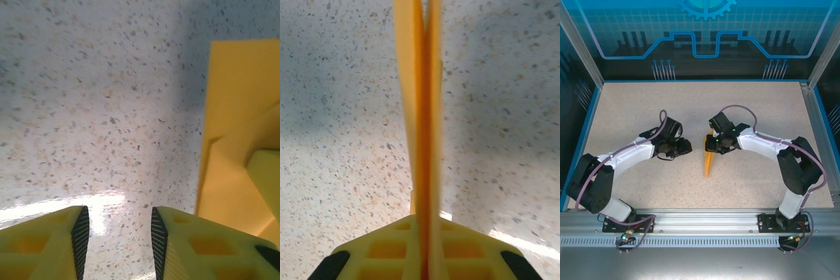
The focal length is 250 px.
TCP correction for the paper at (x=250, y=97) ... 6.9 centimeters right, 2.8 centimeters up
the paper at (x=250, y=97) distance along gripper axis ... 5.7 centimeters
